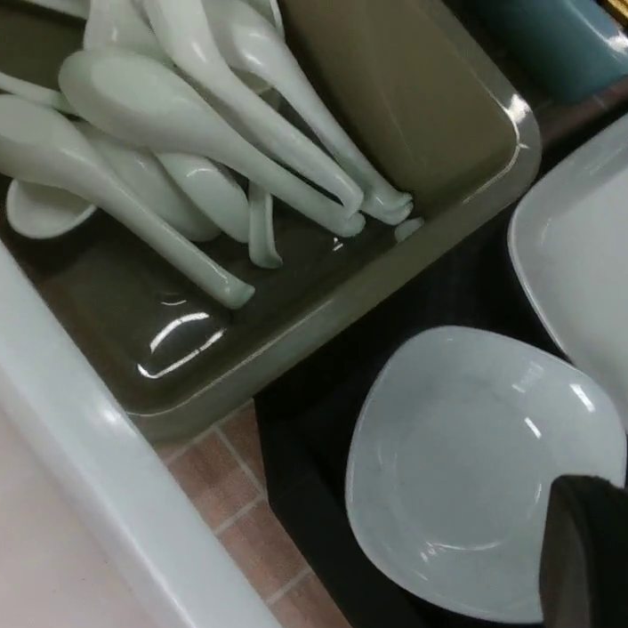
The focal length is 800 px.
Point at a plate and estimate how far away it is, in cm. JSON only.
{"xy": [488, 419], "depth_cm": 39.1}
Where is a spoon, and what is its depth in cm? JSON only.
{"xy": [124, 92], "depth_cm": 35.4}
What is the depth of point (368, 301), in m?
0.31
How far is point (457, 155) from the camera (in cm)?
37.3
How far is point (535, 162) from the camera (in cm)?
34.2
